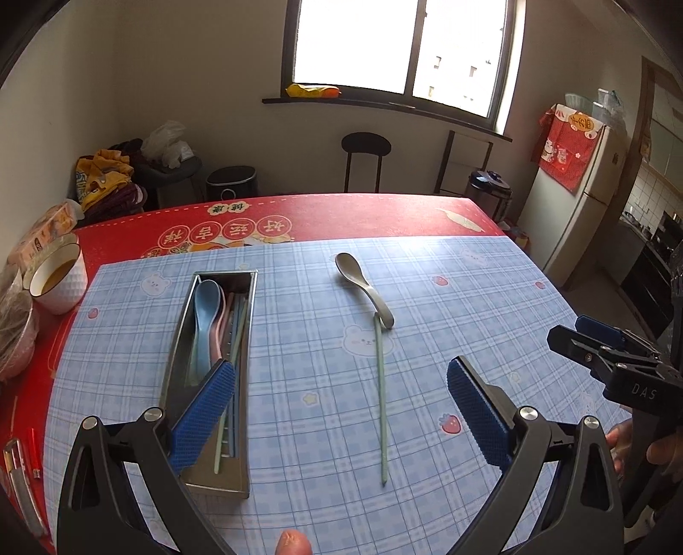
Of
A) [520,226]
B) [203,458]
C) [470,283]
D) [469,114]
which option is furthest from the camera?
[520,226]

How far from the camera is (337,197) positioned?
63.1 centimetres

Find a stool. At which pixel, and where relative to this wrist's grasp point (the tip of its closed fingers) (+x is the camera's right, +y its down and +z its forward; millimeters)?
[366, 144], offset (134, -715, 1017)

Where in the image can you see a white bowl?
[58, 276]

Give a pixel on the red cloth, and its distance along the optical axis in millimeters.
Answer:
(341, 213), 571 millimeters

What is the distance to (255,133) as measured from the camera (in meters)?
1.05

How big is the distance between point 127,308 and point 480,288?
1.994 ft

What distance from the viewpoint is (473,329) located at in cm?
36.0

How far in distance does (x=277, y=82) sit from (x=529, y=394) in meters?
1.37

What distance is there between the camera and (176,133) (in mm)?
796

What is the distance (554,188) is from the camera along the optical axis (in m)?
1.25

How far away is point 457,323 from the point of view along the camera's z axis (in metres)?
0.37

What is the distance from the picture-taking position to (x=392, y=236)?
52.1 cm

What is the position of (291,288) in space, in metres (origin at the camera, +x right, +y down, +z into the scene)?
(-0.072, 0.007, 0.389)

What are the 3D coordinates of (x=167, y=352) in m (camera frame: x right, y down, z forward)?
(-0.225, 0.090, 0.281)

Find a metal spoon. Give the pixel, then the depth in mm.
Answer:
(360, 281), 396 mm

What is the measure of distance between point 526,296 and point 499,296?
8.2 centimetres

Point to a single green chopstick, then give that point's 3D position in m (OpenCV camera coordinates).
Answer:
(382, 396), at (0.048, 0.127, 0.274)

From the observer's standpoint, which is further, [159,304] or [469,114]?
[469,114]

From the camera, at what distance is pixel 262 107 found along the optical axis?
38.53 inches

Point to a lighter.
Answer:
(34, 452)

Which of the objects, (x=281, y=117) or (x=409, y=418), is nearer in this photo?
(x=409, y=418)

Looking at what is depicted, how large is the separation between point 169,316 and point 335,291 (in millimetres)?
254
